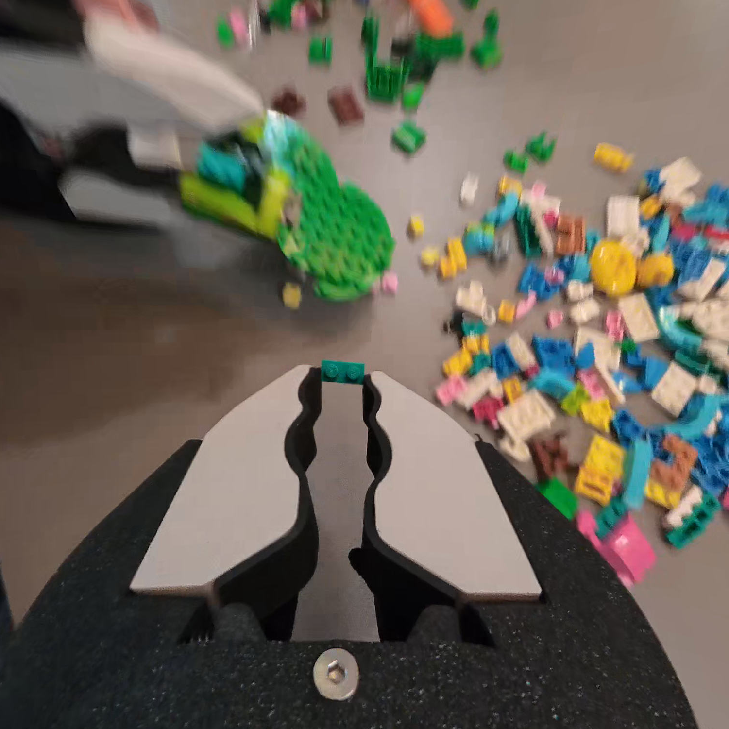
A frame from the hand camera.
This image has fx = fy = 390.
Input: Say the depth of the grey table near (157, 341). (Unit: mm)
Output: The grey table near (157, 341) sits about 202 mm away.
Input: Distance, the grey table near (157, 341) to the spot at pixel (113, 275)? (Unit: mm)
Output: I'd say 47 mm.
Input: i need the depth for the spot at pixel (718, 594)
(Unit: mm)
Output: Close to 188 mm.
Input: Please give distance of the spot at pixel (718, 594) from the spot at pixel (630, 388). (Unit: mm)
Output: Approximately 105 mm.
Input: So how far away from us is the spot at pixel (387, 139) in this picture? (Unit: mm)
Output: I'd estimate 262 mm.
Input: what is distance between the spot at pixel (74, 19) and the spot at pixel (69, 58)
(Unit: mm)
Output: Estimated: 11 mm.
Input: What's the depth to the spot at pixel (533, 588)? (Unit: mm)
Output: About 62 mm from the camera.
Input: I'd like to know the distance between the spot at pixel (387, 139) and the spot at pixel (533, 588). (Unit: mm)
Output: It comes to 266 mm.
